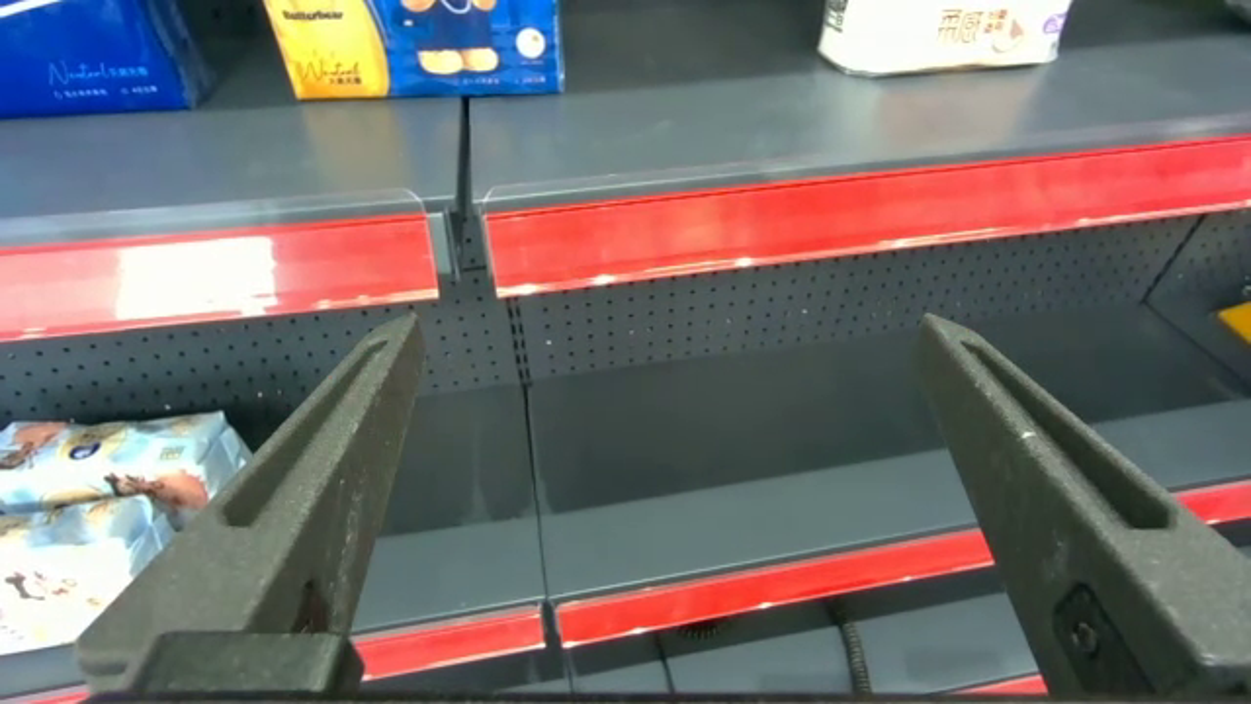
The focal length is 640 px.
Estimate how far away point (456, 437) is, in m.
0.723
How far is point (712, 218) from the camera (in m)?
0.307
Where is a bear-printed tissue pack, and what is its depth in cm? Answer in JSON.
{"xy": [366, 47], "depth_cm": 36.3}
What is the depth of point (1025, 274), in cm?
84.7
